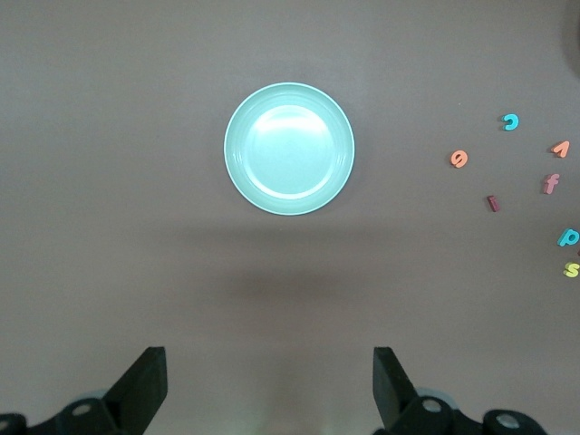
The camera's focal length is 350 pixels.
Estimate the distance from the camera to pixel (120, 80). In millimetres, please. A rough figure will do.
529
the depth at pixel (430, 398)? In millimetres, please. A rough figure will do.
107
Relative to the camera, is pixel (535, 352) farther off than pixel (518, 16)?
Yes
